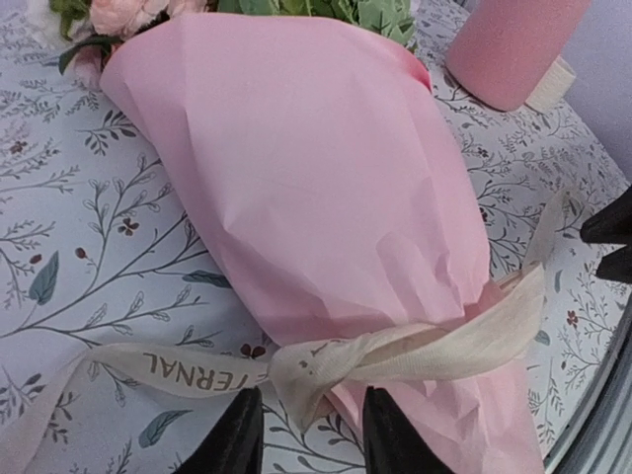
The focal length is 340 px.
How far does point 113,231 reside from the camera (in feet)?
0.57

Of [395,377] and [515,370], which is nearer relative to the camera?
[395,377]

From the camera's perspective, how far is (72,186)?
17.9 cm

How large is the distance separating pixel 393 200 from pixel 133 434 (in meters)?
0.17

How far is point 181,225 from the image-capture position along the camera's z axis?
187 mm

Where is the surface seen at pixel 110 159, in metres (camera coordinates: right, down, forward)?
(-0.137, -0.049, 0.196)

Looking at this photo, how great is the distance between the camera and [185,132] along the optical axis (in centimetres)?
14.2

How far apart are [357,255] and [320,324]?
0.03 m

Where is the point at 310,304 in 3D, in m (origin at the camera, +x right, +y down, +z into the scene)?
(-0.001, 0.029, 0.134)

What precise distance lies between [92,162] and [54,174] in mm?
29

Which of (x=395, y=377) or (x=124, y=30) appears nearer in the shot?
(x=395, y=377)

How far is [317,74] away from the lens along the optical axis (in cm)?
15.5

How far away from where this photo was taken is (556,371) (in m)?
0.20

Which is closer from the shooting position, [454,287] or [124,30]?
[454,287]

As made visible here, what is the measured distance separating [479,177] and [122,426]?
32.6cm

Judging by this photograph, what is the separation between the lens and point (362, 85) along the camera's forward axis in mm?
159

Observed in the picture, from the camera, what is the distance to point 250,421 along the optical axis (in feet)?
0.25

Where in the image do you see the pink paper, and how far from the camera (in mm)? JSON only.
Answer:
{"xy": [326, 197], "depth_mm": 142}

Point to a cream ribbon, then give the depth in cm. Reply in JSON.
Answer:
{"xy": [444, 341], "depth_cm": 11.0}
